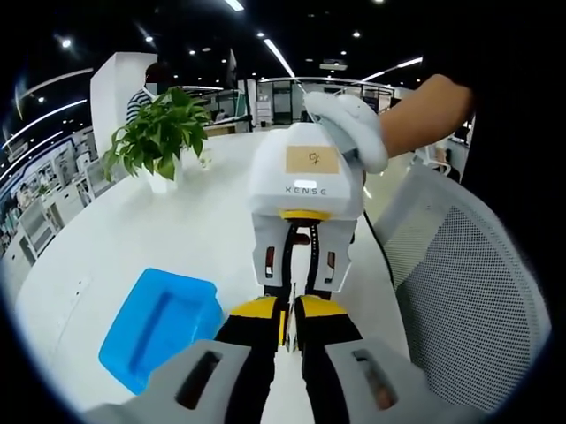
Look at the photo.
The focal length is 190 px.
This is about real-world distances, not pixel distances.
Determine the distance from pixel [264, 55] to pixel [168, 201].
Close to 498.5 centimeters.
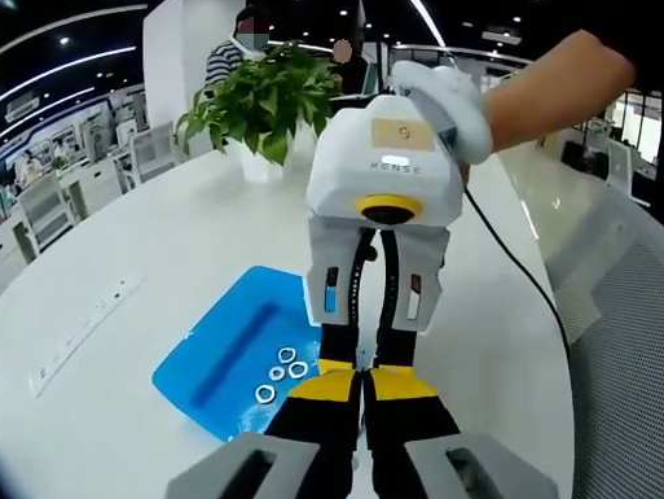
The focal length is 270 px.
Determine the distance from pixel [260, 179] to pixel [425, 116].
Close to 62.0 centimeters.
